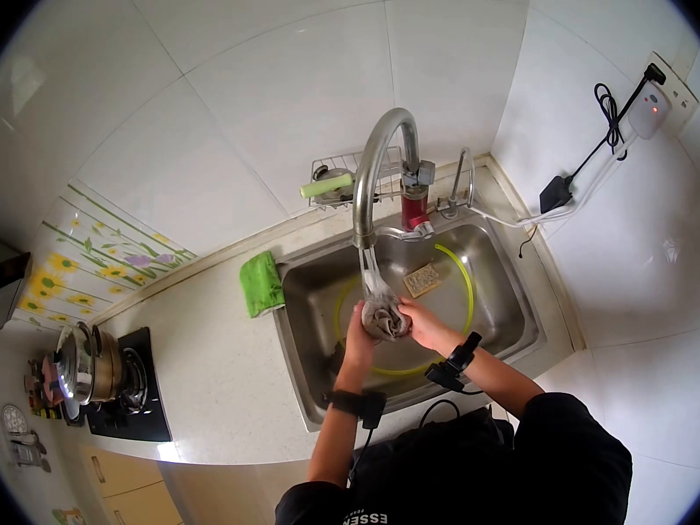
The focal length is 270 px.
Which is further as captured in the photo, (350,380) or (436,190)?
(436,190)

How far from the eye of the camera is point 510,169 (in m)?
0.577

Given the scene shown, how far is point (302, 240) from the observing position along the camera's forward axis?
2.338 ft

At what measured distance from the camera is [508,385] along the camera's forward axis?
33.6cm

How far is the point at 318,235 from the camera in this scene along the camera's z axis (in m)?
0.708

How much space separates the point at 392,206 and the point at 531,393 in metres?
0.540

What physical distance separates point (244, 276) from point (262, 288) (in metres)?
0.074

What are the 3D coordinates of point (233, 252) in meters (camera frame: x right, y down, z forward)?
(-0.323, -0.029, 0.704)

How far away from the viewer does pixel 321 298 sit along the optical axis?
830 mm

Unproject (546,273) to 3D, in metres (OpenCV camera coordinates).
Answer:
(0.491, 0.027, 0.545)

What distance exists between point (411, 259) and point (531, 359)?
1.476ft

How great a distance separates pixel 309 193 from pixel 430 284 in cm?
47.4

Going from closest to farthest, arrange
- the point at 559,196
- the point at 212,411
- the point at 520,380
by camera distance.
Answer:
1. the point at 520,380
2. the point at 559,196
3. the point at 212,411

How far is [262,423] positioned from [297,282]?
1.323 ft

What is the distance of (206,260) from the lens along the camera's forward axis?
2.284ft

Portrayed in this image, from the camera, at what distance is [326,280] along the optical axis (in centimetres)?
81.8

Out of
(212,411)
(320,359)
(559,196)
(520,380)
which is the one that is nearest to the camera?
(520,380)

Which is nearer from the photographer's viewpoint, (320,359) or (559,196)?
(559,196)

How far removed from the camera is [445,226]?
644 mm

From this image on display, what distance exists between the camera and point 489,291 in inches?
27.44

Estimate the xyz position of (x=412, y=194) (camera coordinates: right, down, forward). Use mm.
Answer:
(115, -126, 479)

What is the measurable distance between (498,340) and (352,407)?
19.70 inches

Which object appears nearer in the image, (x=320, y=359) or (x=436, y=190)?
(x=436, y=190)
